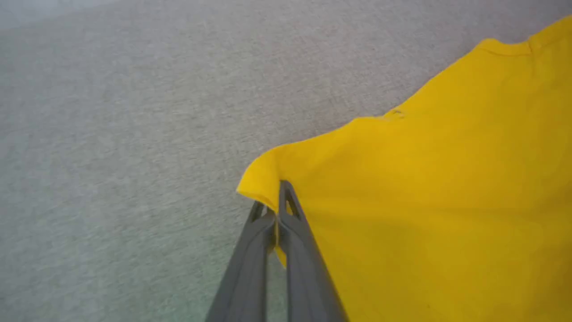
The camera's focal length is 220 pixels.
Input: Tell me the distance from the viewpoint to point column 115, row 129. (Unit: centimetres)
Output: 13.3 cm
Input: how far away is point column 427, row 74 from the camera in this shot
(Unit: centimetres)
Output: 16.3 cm
Input: Check whether point column 307, row 119 lies at a greater depth than point column 181, row 194.
Output: yes
Input: Point column 64, row 36 and point column 307, row 119: distance (centimetres)?
Output: 21.5 cm
Input: distance point column 181, row 194 and point column 115, row 129
(Unit: centimetres)
Output: 6.3 cm
